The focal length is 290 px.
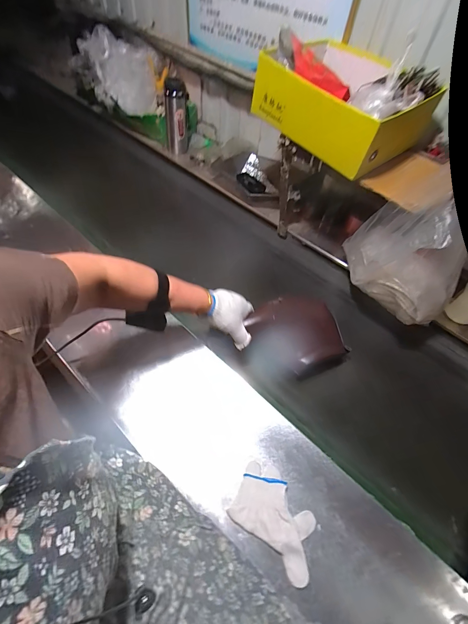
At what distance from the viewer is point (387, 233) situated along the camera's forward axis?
2.128 feet

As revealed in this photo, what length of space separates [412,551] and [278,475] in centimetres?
22.4

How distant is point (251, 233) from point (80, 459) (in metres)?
0.86

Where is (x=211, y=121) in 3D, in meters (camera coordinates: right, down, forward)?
(-0.091, -0.782, 1.205)

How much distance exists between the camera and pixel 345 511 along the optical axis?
47.8cm

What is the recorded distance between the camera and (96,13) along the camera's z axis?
1.23m

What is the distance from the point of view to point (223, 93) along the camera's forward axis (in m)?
1.08

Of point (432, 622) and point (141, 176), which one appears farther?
point (141, 176)

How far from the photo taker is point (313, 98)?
0.59 metres

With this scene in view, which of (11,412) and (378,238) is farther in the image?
(378,238)

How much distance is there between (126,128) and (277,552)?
1.46m

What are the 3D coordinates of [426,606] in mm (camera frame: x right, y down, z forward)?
(275, 421, 420)

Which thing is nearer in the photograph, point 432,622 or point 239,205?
point 432,622

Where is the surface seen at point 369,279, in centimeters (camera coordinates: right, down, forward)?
(30.9, -7.3, 66.8)

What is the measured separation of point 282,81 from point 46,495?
2.589ft

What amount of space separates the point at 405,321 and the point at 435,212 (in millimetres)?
225

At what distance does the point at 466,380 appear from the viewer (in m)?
0.68

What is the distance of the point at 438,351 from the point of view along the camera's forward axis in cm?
70.6

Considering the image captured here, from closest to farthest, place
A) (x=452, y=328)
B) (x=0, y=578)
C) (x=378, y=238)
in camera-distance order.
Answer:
(x=0, y=578), (x=378, y=238), (x=452, y=328)

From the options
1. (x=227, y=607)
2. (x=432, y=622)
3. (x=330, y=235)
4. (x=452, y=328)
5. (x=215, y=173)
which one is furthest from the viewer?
(x=215, y=173)

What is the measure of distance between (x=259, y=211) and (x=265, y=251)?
15.2 cm

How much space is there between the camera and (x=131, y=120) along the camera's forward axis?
1175 mm

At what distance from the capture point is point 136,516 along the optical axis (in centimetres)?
39.5
